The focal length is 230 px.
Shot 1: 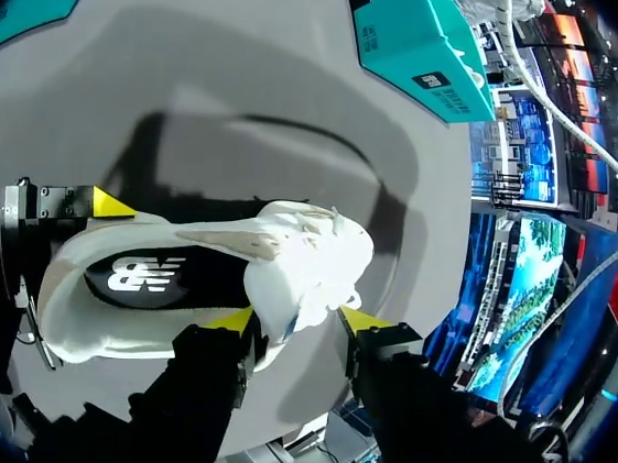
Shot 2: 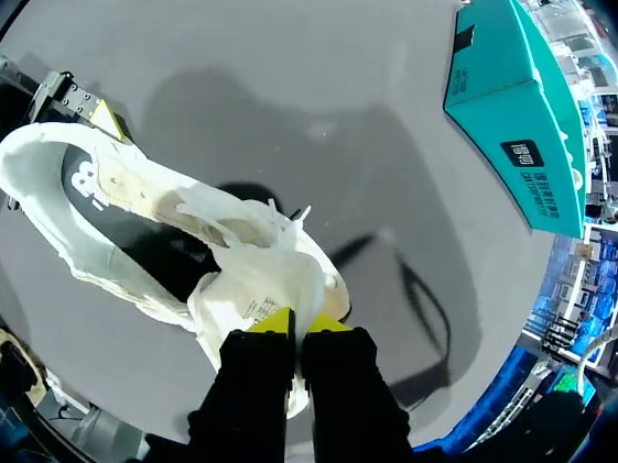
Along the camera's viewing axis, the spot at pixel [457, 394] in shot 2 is 35.0 cm out.
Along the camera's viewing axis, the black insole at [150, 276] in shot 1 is 13.4 cm out.
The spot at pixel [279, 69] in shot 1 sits 20.9 cm from the camera.
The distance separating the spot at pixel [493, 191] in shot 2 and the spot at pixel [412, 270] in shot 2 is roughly 19.9 cm.
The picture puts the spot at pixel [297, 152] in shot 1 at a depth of 24.1 cm.
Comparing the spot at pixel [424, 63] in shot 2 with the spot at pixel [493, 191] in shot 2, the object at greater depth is the spot at pixel [493, 191] in shot 2.
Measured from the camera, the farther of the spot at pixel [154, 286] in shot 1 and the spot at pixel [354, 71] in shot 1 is the spot at pixel [354, 71] in shot 1.
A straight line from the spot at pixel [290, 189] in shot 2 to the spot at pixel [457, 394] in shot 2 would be 56.2 cm long.
